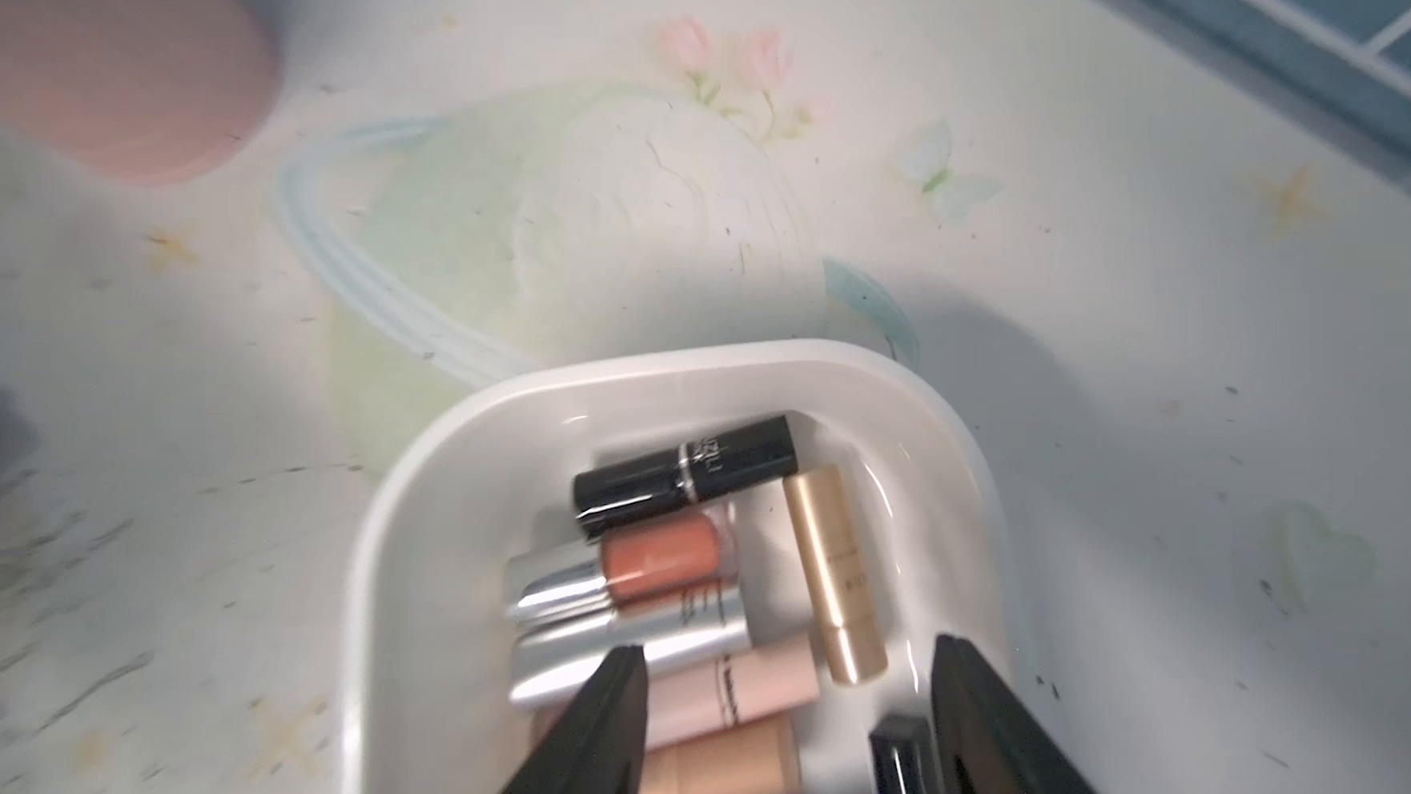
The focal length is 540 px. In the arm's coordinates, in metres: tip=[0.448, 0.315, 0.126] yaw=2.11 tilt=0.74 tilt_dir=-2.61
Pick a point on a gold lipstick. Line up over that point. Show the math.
Gold lipstick: pixel (835, 574)
Going straight down, the gripper lands at: (776, 590)
Error right in the picture ~ 0.020 m
Error up in the picture ~ 0.007 m
Picture right, in the arm's axes = (cos(yaw), sin(yaw)) = (cos(2.11), sin(2.11)) = (-0.513, 0.858)
Picture up, in the arm's axes = (-sin(yaw), cos(yaw)) = (-0.858, -0.513)
Move = error right * picture right + error up * picture up = 0.020 * (-0.513, 0.858) + 0.007 * (-0.858, -0.513) = (-0.016, 0.014) m
Goal = tip + move = (0.448, 0.315) + (-0.016, 0.014) = (0.432, 0.329) m
Length of the move = sqrt((-0.016)**2 + 0.014**2) = 0.021 m
Lined up before moving (within 0.02 m)? 0.021 >= 0.02, so no
